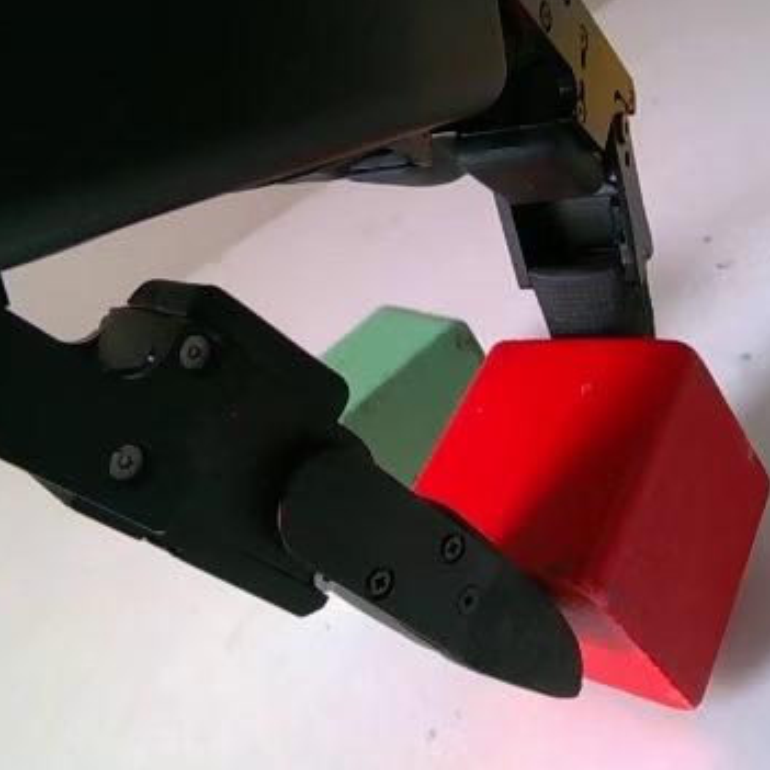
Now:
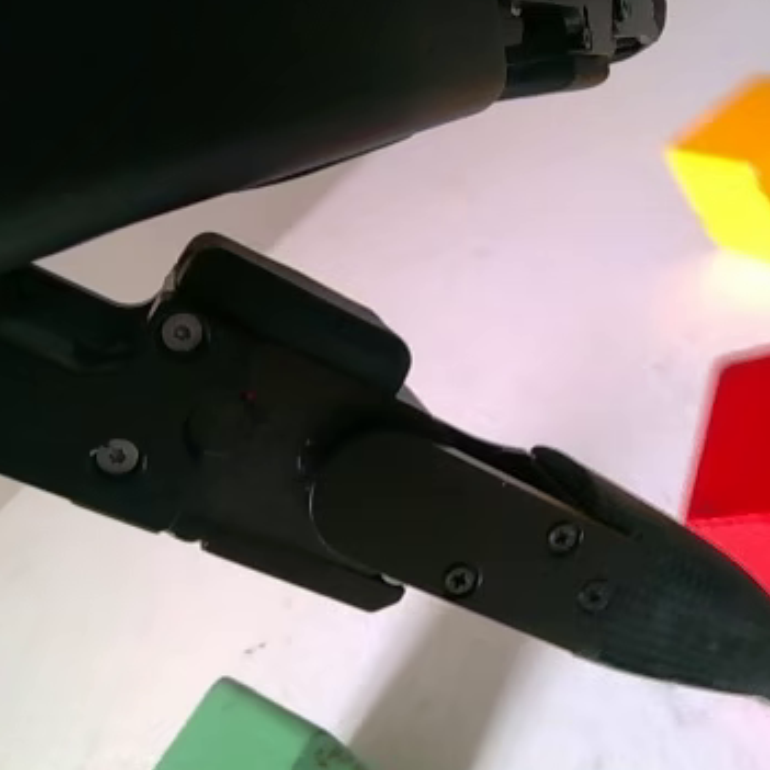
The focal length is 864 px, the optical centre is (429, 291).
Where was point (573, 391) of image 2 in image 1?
[728, 177]
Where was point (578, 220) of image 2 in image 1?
[763, 63]
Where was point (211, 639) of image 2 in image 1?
hidden
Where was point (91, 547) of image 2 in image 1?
[271, 288]
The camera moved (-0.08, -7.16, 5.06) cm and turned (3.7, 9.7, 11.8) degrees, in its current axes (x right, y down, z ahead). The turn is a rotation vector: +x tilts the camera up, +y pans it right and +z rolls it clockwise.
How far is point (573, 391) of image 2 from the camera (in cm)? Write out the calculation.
In image 1: (728, 177)
Lens distortion: small
With the camera's turn undone = (728, 177) rotated by (-3.7, -9.7, -11.8) degrees = (549, 195)
Parallax in y = 195 - 391 = -196 px
Pixels from centre = 195 - 291 = -96 px
Depth = (focal length * move down - pixels from centre * move ahead) / parallax = (864 * (-7.16) - (-96) * 5.06) / (-196) = (-6186.24 - (-485.76)) / (-196) = -5700.48 / (-196) = 29.1 cm
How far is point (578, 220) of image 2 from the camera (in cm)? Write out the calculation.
In image 1: (763, 63)
Lens distortion: small
With the camera's turn undone = (763, 63) rotated by (-3.7, -9.7, -11.8) degrees = (557, 85)
Parallax in y = 85 - 220 = -135 px
Pixels from centre = 85 - 291 = -206 px
Depth = (focal length * move down - pixels from centre * move ahead) / parallax = (864 * (-7.16) - (-206) * 5.06) / (-135) = (-6186.24 - (-1042.36)) / (-135) = -5143.88 / (-135) = 38.1 cm
